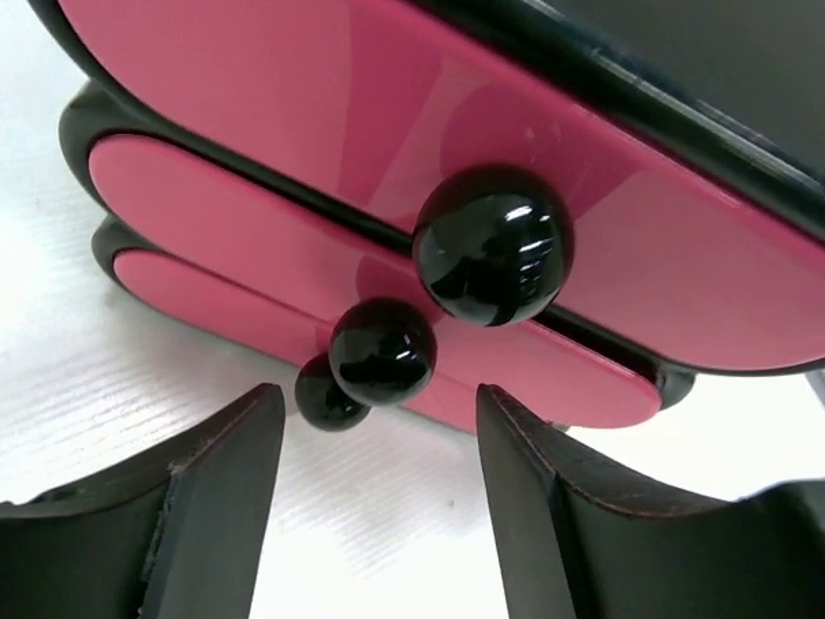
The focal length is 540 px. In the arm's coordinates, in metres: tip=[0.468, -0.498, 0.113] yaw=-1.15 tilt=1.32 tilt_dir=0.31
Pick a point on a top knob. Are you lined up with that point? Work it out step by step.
Top knob: at (493, 246)
Spot straight below the gripper: (379, 393)
Offset right in the picture ≈ -0.004 m
Offset up in the picture ≈ 0.005 m
Picture right, in the arm's axes = (cos(yaw), sin(yaw)) = (cos(-1.15), sin(-1.15)) = (0.408, -0.913)
Picture up, in the arm's axes = (-sin(yaw), cos(yaw)) = (0.913, 0.408)
Move = offset right * picture right + offset up * picture up = -0.004 * (0.408, -0.913) + 0.005 * (0.913, 0.408) = (0.003, 0.006) m
Goal = tip + move = (0.468, -0.498) + (0.003, 0.006) = (0.471, -0.492) m
Distance to move = sqrt(0.003^2 + 0.006^2) = 0.007 m
Lined up (within 0.02 m)? 0.007 < 0.02, so yes
